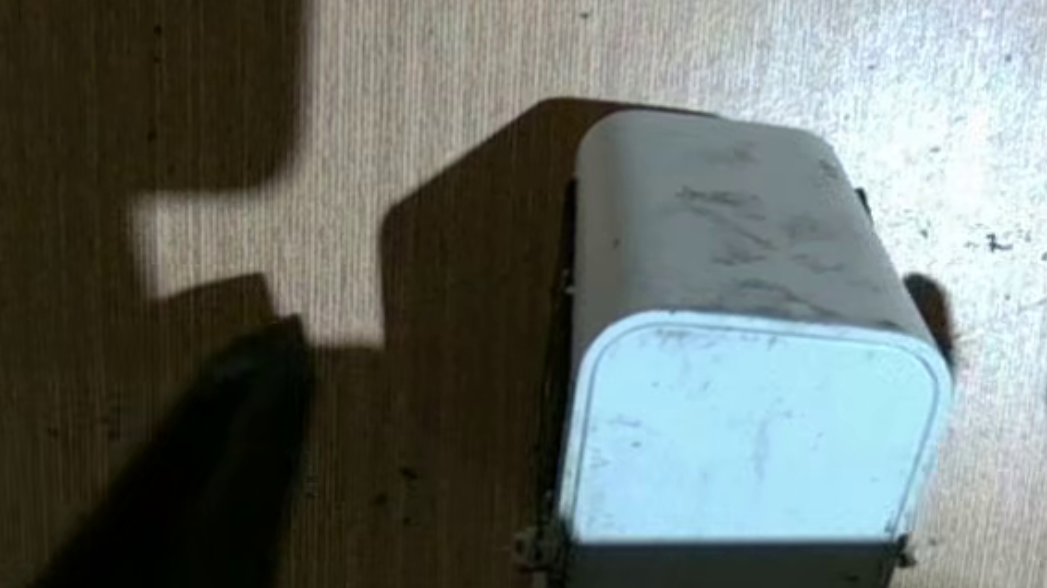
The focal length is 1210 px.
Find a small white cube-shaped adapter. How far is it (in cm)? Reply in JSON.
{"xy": [759, 400], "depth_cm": 9.0}
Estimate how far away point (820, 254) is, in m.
0.098
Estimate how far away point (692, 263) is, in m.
0.094
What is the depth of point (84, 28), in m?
0.135
